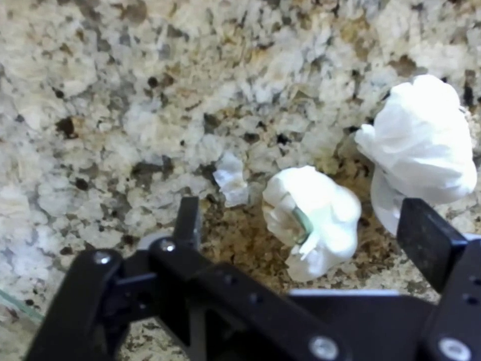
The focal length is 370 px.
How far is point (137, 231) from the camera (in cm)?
19.2
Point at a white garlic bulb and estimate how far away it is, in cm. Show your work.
Pixel: (311, 208)
Endpoints: (291, 168), (336, 264)
Apparent size = sqrt((336 - 291)^2 + (264 - 168)^2) = 106 px
Real size ≈ 4.7 cm
Distance from the camera = focal length * real size / apparent size = 370 * 4.7 / 106 = 16.4 cm
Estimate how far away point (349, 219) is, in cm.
16.1
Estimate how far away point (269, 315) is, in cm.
7.8
